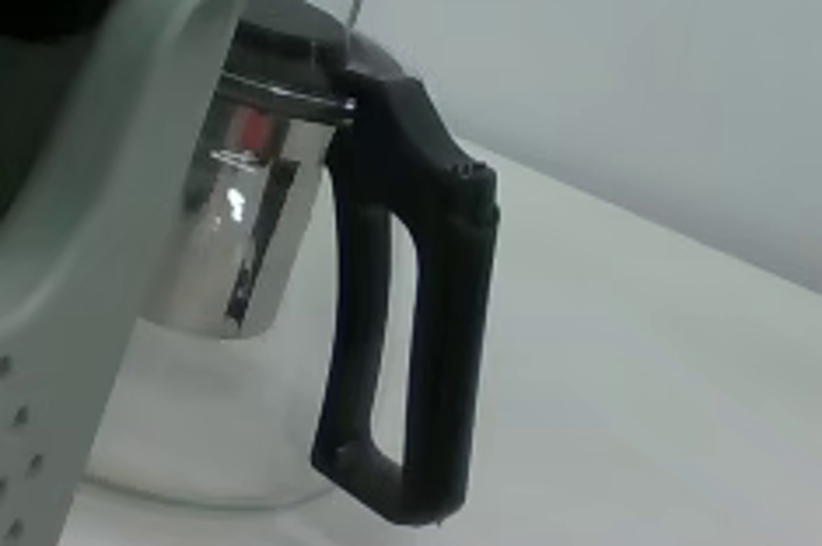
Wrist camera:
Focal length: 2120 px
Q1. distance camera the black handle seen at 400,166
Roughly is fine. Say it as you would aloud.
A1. fifty-two centimetres

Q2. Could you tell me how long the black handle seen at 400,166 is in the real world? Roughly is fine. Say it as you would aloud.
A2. eleven centimetres

